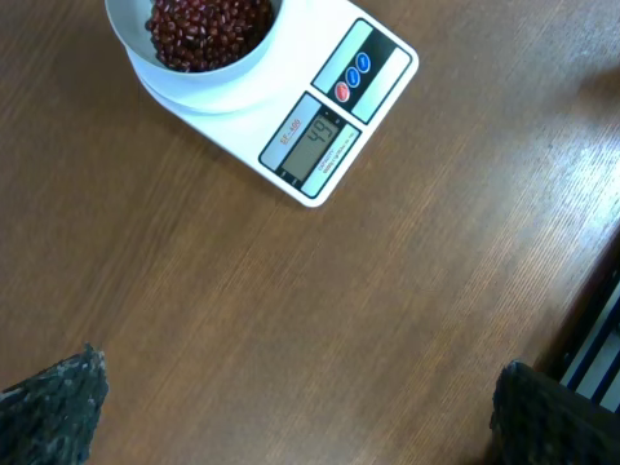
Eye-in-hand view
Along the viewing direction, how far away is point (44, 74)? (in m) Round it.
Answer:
0.36
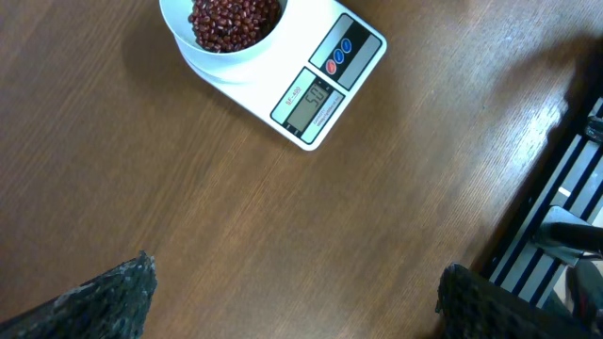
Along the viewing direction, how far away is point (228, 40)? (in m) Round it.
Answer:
0.31
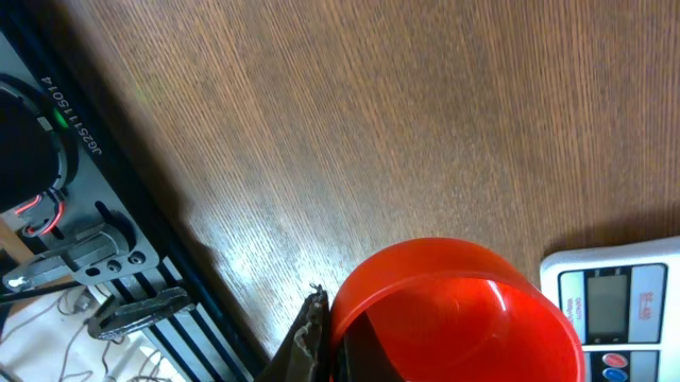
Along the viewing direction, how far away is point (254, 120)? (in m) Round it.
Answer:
0.20
